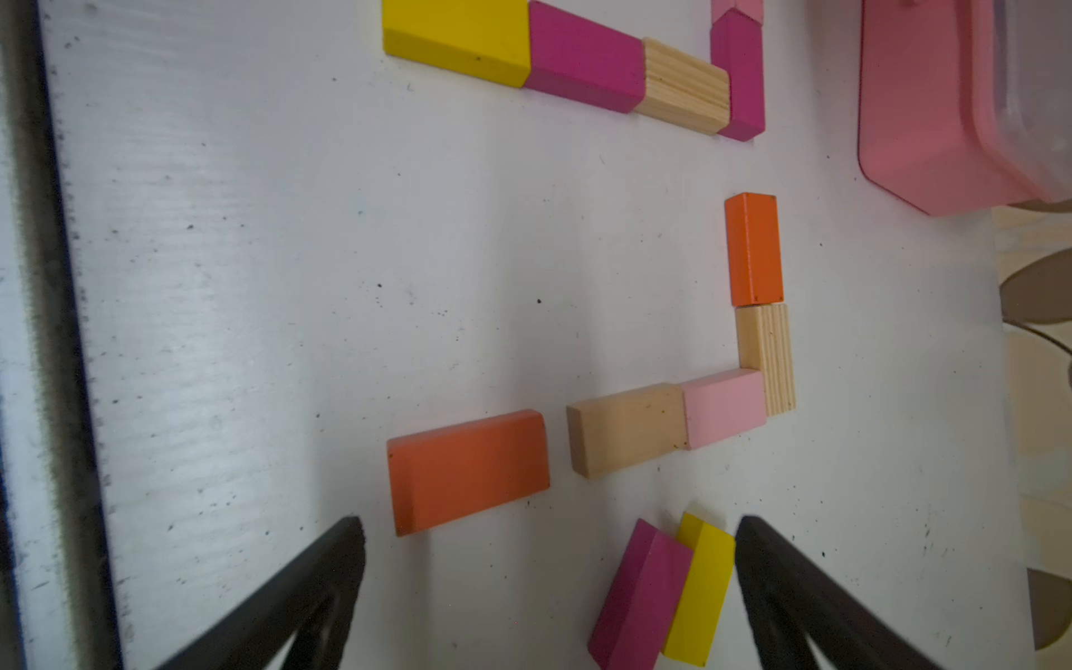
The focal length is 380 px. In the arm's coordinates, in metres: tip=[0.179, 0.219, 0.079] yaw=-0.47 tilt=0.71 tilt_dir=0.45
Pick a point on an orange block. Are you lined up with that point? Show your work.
Orange block: pixel (463, 468)
Where the gripper would land, going straight down: (479, 482)
Error right in the picture ≈ -0.006 m
Error up in the picture ≈ 0.006 m
Picture right, in the arm's axes = (cos(yaw), sin(yaw)) = (cos(-0.47), sin(-0.47)) = (0.892, -0.453)
Picture up, in the arm's axes = (-sin(yaw), cos(yaw)) = (0.453, 0.892)
Move = error right × picture right + error up × picture up = -0.006 × (0.892, -0.453) + 0.006 × (0.453, 0.892) = (-0.003, 0.008) m
Target = tip + move = (0.179, 0.219) + (-0.003, 0.008) = (0.176, 0.227) m
Length of the move = √((-0.003)² + 0.008²) = 0.009 m
Lined up (within 0.02 m)? 0.009 < 0.02, so yes
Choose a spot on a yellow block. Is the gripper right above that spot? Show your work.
Yellow block: pixel (463, 36)
Where the gripper would land, going straight down: (479, 482)
Error right in the picture ≈ -0.010 m
Error up in the picture ≈ 0.166 m
Picture right, in the arm's axes = (cos(yaw), sin(yaw)) = (cos(-0.47), sin(-0.47)) = (0.892, -0.453)
Picture up, in the arm's axes = (-sin(yaw), cos(yaw)) = (0.453, 0.892)
Move = error right × picture right + error up × picture up = -0.010 × (0.892, -0.453) + 0.166 × (0.453, 0.892) = (0.066, 0.153) m
Target = tip + move = (0.179, 0.219) + (0.066, 0.153) = (0.245, 0.372) m
Length of the move = √(0.066² + 0.153²) = 0.167 m
Lined up (within 0.02 m)? 0.167 ≥ 0.02, so no
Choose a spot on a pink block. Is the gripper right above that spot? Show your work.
Pink block: pixel (586, 59)
Where the gripper would land, going straight down: (479, 482)
Error right in the picture ≈ 0.049 m
Error up in the picture ≈ 0.177 m
Picture right, in the arm's axes = (cos(yaw), sin(yaw)) = (cos(-0.47), sin(-0.47)) = (0.892, -0.453)
Picture up, in the arm's axes = (-sin(yaw), cos(yaw)) = (0.453, 0.892)
Move = error right × picture right + error up × picture up = 0.049 × (0.892, -0.453) + 0.177 × (0.453, 0.892) = (0.124, 0.136) m
Target = tip + move = (0.179, 0.219) + (0.124, 0.136) = (0.303, 0.355) m
Length of the move = √(0.124² + 0.136²) = 0.184 m
Lined up (within 0.02 m)? 0.184 ≥ 0.02, so no
